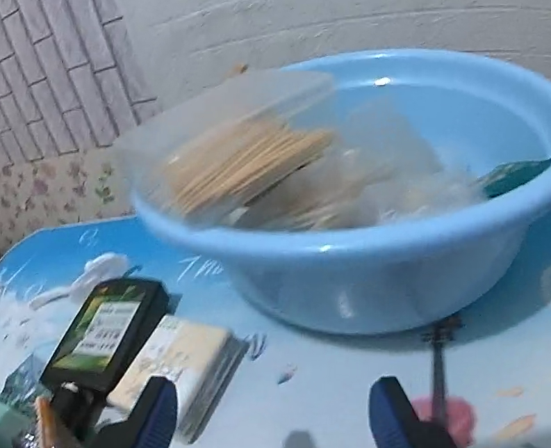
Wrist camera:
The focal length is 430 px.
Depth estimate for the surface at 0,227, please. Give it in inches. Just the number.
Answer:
52.0
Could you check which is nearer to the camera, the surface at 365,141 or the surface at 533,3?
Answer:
surface at 365,141
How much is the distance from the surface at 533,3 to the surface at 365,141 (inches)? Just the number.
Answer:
23.7
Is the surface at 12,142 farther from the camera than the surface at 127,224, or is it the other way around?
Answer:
surface at 12,142
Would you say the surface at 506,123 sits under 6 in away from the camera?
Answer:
No.
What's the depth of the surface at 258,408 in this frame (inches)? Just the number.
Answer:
7.7
